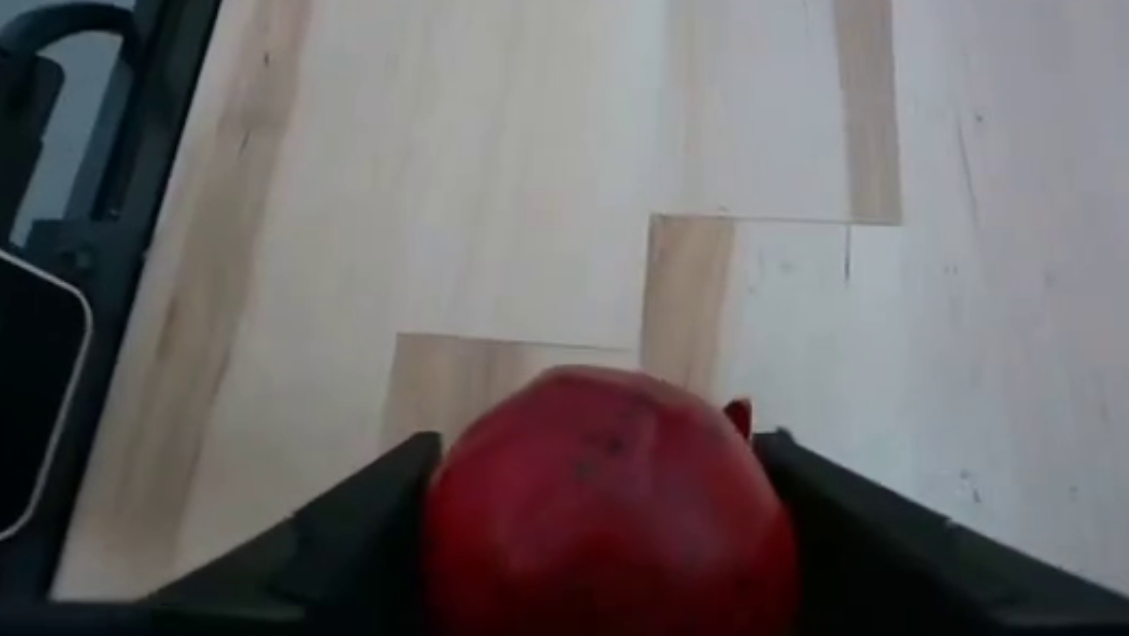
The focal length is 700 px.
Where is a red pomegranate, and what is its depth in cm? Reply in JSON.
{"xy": [610, 544], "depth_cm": 6.8}
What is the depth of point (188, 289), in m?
0.13
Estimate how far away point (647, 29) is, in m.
0.13
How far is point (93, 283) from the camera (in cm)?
12.7
